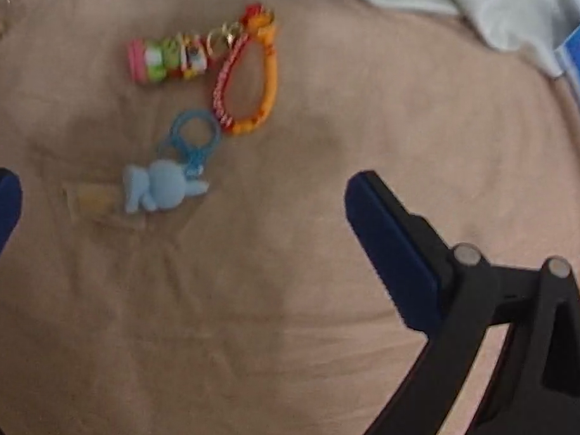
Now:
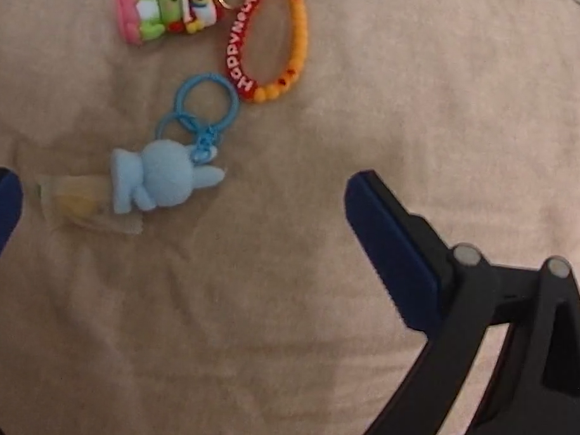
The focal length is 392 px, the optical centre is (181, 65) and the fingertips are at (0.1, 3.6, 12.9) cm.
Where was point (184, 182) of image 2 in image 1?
[179, 191]
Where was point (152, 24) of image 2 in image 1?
[156, 69]
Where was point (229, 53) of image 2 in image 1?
[215, 95]
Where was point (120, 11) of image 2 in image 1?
[131, 57]
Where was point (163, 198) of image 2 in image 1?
[163, 202]
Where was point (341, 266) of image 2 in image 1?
[293, 259]
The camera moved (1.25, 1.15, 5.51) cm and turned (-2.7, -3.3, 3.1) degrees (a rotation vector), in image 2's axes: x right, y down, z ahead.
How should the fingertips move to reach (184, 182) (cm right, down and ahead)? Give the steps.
Match in image 1: (179, 191)
Lens distortion: small
Without the rotation = (179, 191) rotated by (2.7, 3.3, -3.1) degrees = (208, 170)
Parallax in x = 208 - 184 = 24 px
Pixels from centre = 208 - 181 = 27 px
Depth = (focal length × move right - pixels from centre × move ahead) / parallax = (392 × 1.25 - 27 × 5.51) / 24 = (490 - 148.77) / 24 = 341.23 / 24 = 14.2 cm
Right of the camera ≈ 0.1 cm
Down from the camera ≈ 4.4 cm
From the fingertips = (right, down, depth) - fingertips = (0.1, 4.4, 14.2) - (0.1, 3.6, 12.9) = (0.0, 0.8, 1.3) cm
Is that point where the fingertips would close? maybe
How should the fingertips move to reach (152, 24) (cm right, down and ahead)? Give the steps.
Match in image 1: (156, 69)
Lens distortion: small
Without the rotation = (156, 69) rotated by (2.7, 3.3, -3.1) degrees = (178, 51)
Parallax in y = 51 - 24 = 27 px
Pixels from centre = 51 - 65 = -14 px
Depth = (focal length × move down - pixels from centre × move ahead) / parallax = (392 × 1.15 - (-14) × 5.51) / 27 = (450.8 - (-77.14)) / 27 = 527.94 / 27 = 19.6 cm
Right of the camera = (x - centre x) × depth / focal length = (152 - 181) × 19.6 / 392 = -1.5 cm
Down from the camera = (y - centre y) × depth / focal length = (24 - 65) × 19.6 / 392 = -2.1 cm
From the fingertips = (right, down, depth) - fingertips = (-1.5, -2.1, 19.6) - (0.1, 3.6, 12.9) = (-1.6, -5.7, 6.7) cm
Is that point where the fingertips would close? no
